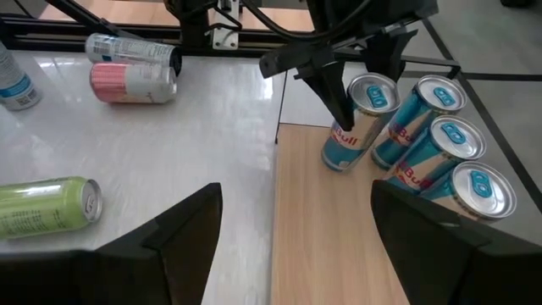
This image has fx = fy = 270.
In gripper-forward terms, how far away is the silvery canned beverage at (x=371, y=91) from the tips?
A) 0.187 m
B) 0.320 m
A)
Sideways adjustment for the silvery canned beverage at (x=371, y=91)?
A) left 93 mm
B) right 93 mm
B)
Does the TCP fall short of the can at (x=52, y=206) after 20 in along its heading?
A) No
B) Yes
A)
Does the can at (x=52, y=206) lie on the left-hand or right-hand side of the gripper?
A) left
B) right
A)
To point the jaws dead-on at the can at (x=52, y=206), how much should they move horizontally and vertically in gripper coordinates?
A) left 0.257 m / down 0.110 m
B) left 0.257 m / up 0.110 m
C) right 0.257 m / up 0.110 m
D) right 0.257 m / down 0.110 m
A)
